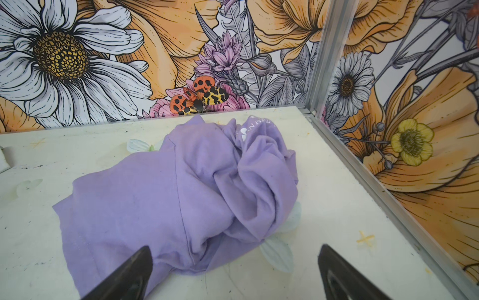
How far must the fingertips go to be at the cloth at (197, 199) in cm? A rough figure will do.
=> 9
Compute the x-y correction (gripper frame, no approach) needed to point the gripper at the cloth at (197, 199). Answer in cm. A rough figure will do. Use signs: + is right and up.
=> (-4, -3)
